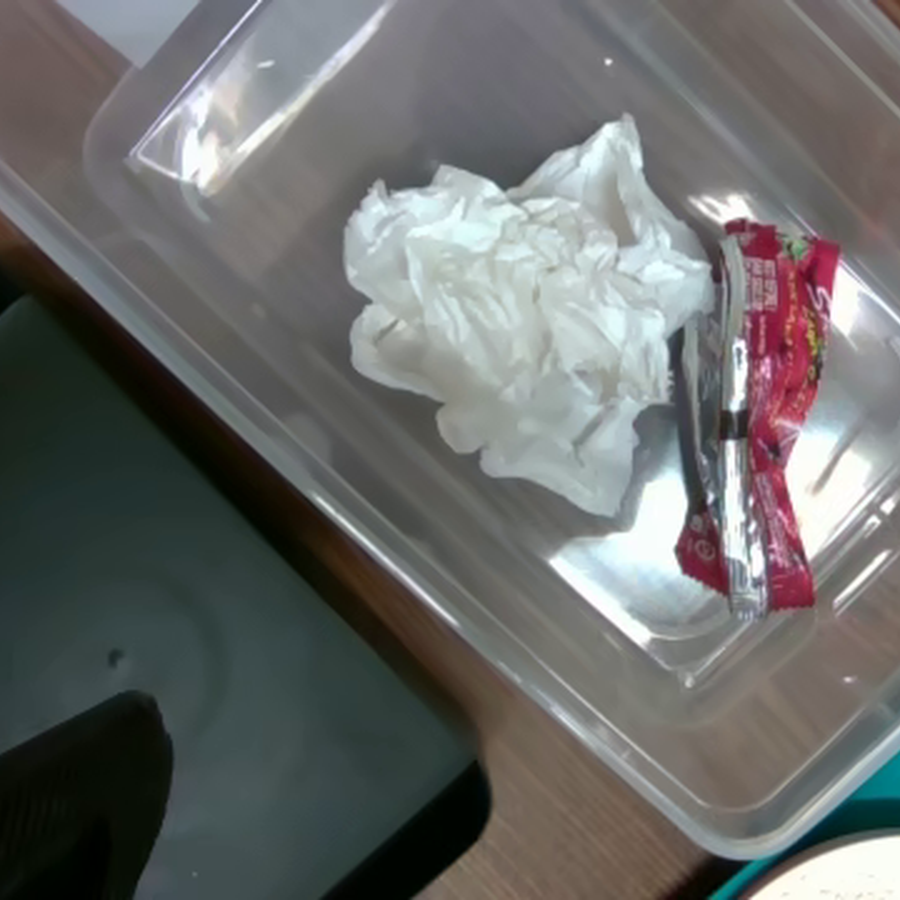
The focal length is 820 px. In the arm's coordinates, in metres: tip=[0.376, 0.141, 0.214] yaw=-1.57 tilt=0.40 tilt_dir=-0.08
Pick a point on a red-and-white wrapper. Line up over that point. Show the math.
Red-and-white wrapper: pixel (763, 376)
Going straight down, the gripper lands at: (539, 506)
Offset right in the image ≈ 0.076 m
Offset up in the image ≈ 0.050 m
Image right, in the arm's axes = (cos(yaw), sin(yaw)) = (cos(-1.57), sin(-1.57)) = (0.001, -1.000)
Image up, in the arm's axes = (-sin(yaw), cos(yaw)) = (1.000, 0.001)
Move = offset right × image right + offset up × image up = 0.076 × (0.001, -1.000) + 0.050 × (1.000, 0.001) = (0.050, -0.076) m
Target = tip + move = (0.376, 0.141) + (0.050, -0.076) = (0.426, 0.065) m
Distance to move = √(0.050² + (-0.076)²) = 0.091 m
Lined up before moving (within 0.02 m)? 0.091 ≥ 0.02, so no
